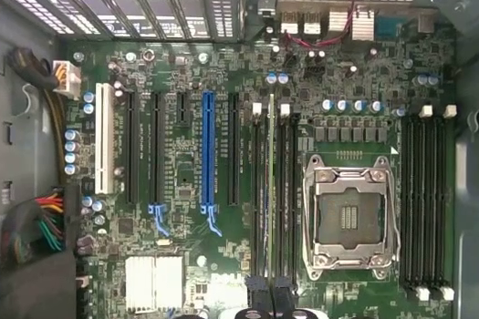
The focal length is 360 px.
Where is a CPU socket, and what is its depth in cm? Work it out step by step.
Pixel: (350, 232)
Edges: (349, 167), (350, 269)
Span in pixels = √((350 - 349)² + (269 - 167)²) = 102 px
True span ≈ 8.4 cm
Depth = focal length · true span / span in pixels = 360 · 8.4 / 102 = 29.6 cm
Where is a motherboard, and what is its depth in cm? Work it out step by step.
Pixel: (233, 162)
Edges: (72, 180), (453, 182)
Span in pixels = √((453 - 72)² + (182 - 180)²) = 381 px
True span ≈ 31.5 cm
Depth = focal length · true span / span in pixels = 360 · 31.5 / 381 = 29.8 cm
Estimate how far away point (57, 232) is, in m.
0.264
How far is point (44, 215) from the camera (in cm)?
24.8
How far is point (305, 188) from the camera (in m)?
0.293
